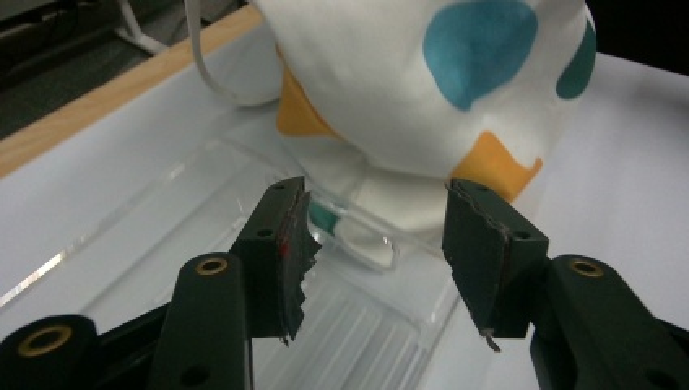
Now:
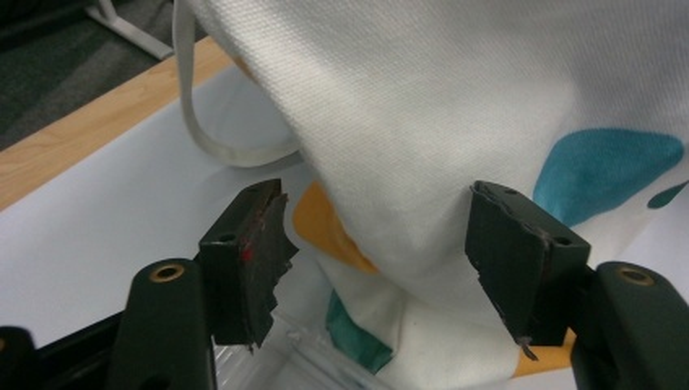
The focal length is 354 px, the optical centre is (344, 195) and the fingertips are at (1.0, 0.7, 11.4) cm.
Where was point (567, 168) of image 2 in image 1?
[457, 37]
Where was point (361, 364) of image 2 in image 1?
[332, 233]
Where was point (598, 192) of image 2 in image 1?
[487, 58]
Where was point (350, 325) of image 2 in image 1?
[319, 206]
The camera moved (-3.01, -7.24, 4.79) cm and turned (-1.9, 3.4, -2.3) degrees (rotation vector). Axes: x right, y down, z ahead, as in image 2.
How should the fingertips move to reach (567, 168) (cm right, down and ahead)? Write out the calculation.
Same point in image 1: (457, 37)
Lens distortion: small
With the camera's turn undone = (457, 37) rotated by (1.9, -3.4, 2.3) degrees = (442, 30)
Parallax in y = 30 - 168 = -138 px
Pixels from centre = 30 - 195 = -165 px
Depth = (focal length * move down - pixels from centre * move ahead) / parallax = (354 * (-7.24) - (-165) * 4.79) / (-138) = (-2562.96 - (-790.35)) / (-138) = -1772.61 / (-138) = 12.8 cm
Right of the camera = (x - centre x) * depth / focal length = (567 - 344) * 12.8 / 354 = 8.1 cm
Down from the camera = (y - centre y) * depth / focal length = (168 - 195) * 12.8 / 354 = -1.0 cm
From the fingertips = (right, down, depth) - fingertips = (8.1, -1.0, 12.8) - (1.0, 0.7, 11.4) = (7.1, -1.7, 1.4) cm
If I closed now, would that point be between the fingertips? no
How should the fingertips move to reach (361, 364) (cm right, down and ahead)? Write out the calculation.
Same point in image 1: (332, 233)
Lens distortion: small
With the camera's turn undone = (332, 233) rotated by (1.9, -3.4, 2.3) degrees = (310, 220)
Parallax in y = 220 - 364 = -144 px
Pixels from centre = 220 - 195 = 25 px
Depth = (focal length * move down - pixels from centre * move ahead) / parallax = (354 * (-7.24) - 25 * 4.79) / (-144) = (-2562.96 - 119.75) / (-144) = -2682.71 / (-144) = 18.6 cm
Right of the camera = (x - centre x) * depth / focal length = (361 - 344) * 18.6 / 354 = 0.9 cm
Down from the camera = (y - centre y) * depth / focal length = (364 - 195) * 18.6 / 354 = 8.9 cm
From the fingertips = (right, down, depth) - fingertips = (0.9, 8.9, 18.6) - (1.0, 0.7, 11.4) = (-0.1, 8.2, 7.2) cm
If I closed now, would that point be between the fingertips? no
